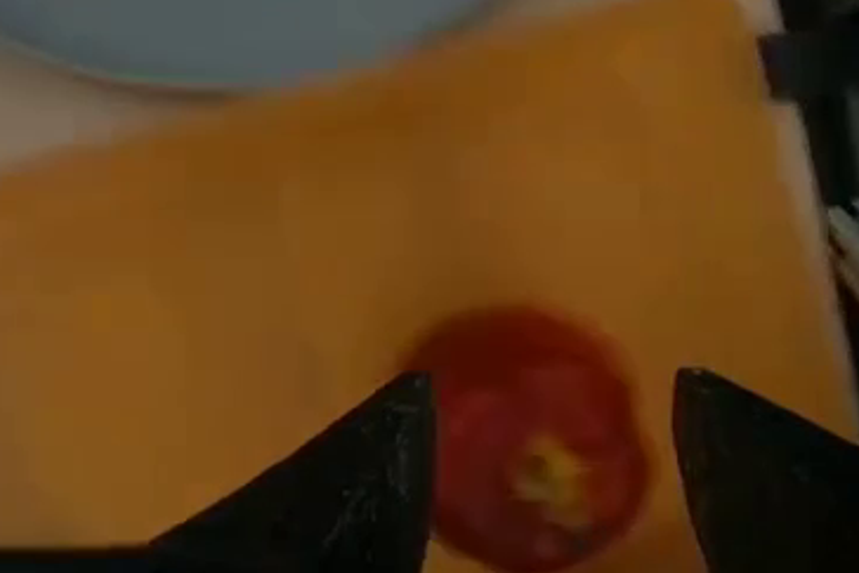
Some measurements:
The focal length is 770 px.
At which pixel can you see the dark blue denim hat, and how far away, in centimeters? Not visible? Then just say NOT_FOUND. NOT_FOUND
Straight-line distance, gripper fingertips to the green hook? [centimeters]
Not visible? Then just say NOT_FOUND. NOT_FOUND
